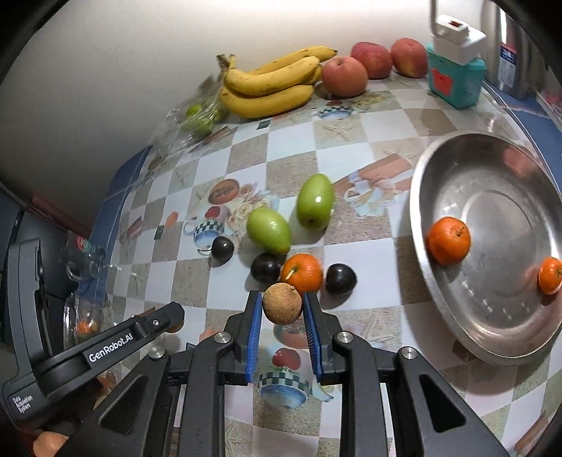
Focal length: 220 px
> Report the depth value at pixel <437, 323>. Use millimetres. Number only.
134
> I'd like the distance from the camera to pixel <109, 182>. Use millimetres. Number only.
653
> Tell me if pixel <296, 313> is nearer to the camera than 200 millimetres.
Yes.
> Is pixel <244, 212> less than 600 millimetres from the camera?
Yes.
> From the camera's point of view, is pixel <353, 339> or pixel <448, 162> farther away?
pixel <448, 162>
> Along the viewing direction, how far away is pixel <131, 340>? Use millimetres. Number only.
84
